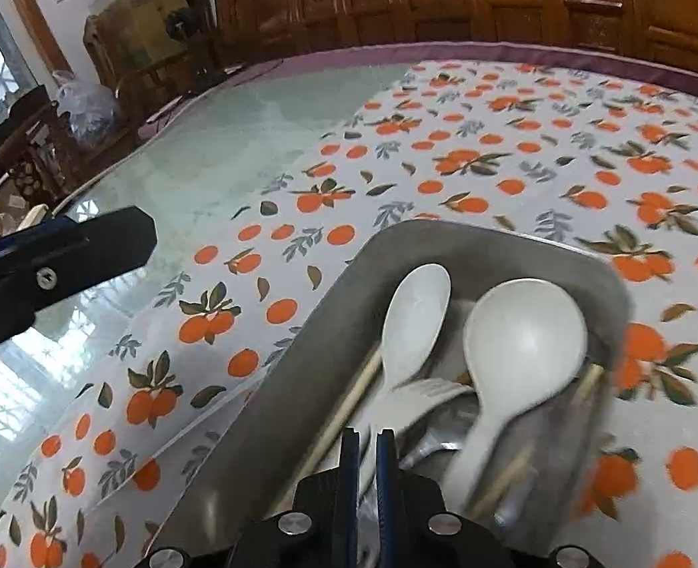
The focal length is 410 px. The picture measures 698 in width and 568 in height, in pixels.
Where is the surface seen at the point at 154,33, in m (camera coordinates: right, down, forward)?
(-0.849, -1.133, 1.418)

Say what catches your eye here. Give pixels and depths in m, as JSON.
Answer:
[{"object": "pale fork", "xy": [421, 393], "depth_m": 0.166}, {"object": "metal tray", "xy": [301, 373], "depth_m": 0.172}, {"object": "narrow white spoon", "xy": [417, 320], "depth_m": 0.196}, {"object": "larger round white spoon", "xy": [521, 346], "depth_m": 0.168}]

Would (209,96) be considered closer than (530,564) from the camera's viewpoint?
No

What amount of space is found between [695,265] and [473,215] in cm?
15.7

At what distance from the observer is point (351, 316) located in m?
0.195

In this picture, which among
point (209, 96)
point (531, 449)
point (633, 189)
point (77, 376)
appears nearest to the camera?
point (531, 449)

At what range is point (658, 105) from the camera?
0.342m

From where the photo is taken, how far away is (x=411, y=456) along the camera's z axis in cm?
15.6

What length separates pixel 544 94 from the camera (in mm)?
399

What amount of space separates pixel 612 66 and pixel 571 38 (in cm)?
20.4

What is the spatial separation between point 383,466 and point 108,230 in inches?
3.90

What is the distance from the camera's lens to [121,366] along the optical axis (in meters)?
0.275

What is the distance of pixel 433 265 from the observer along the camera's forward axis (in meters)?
0.207

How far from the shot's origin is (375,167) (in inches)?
14.08

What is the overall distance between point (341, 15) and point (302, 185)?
1.233 m

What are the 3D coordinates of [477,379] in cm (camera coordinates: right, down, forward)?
(5.5, 4.0, 16.8)

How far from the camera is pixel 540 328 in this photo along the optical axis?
0.168 m

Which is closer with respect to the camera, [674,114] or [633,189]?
[633,189]
